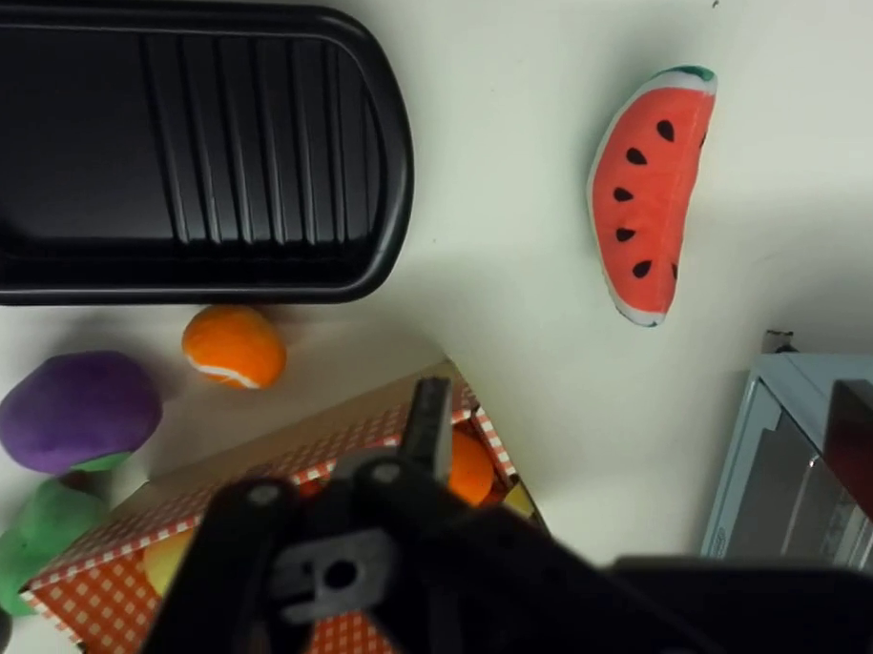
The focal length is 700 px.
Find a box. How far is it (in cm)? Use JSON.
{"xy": [89, 593], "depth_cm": 40.1}
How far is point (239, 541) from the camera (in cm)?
9.7
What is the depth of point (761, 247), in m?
0.436
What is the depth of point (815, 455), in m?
0.376
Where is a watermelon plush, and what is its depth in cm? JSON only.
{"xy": [644, 169], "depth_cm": 36.2}
